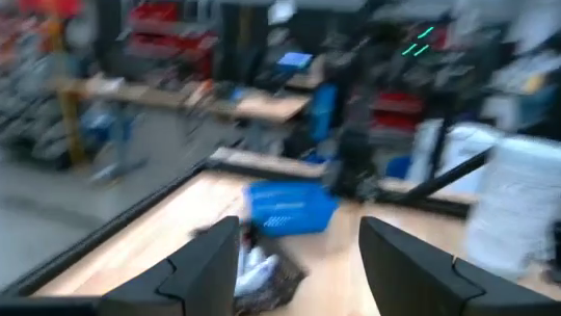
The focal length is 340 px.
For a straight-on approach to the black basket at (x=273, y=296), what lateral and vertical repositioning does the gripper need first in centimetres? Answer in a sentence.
Depth aside, aligning with the black basket needs a move of 0.8 cm left and 22.3 cm down.
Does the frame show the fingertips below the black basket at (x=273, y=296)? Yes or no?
No.
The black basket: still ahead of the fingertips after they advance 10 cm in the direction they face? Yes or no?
yes
